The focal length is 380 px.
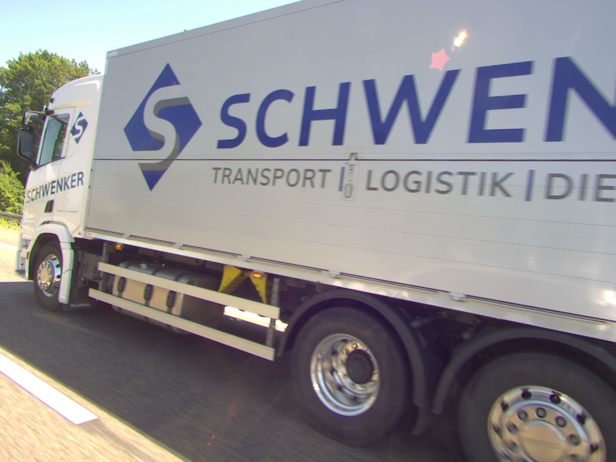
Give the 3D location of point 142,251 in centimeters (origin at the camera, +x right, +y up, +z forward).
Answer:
(-187, -23, 442)

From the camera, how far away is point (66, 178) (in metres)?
5.66

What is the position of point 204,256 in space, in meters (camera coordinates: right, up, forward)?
(-1.03, -0.26, 3.86)

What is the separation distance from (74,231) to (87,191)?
561 mm

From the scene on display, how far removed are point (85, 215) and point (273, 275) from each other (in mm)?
3180

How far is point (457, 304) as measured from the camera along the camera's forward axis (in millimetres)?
2530

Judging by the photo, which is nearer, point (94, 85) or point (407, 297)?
point (407, 297)

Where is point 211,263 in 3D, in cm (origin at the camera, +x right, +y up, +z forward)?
(-93, -31, 373)

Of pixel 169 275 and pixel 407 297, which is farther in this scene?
pixel 169 275

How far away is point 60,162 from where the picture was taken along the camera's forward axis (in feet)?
18.3

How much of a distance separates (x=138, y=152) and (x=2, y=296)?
12.6 feet

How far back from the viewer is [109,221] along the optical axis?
4.86 meters

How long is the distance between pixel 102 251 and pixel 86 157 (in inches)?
57.4

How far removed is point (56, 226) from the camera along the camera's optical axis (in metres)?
5.70

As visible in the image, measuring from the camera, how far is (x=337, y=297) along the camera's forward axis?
9.72ft

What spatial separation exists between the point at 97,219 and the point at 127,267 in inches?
34.3

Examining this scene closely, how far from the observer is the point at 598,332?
195 cm

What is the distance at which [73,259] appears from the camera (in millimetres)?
5488

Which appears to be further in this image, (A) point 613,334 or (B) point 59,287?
(B) point 59,287

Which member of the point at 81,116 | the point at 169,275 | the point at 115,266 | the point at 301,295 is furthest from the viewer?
the point at 81,116

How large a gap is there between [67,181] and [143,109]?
179cm

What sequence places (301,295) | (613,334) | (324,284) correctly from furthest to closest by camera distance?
(301,295)
(324,284)
(613,334)

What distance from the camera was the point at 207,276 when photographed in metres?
4.44
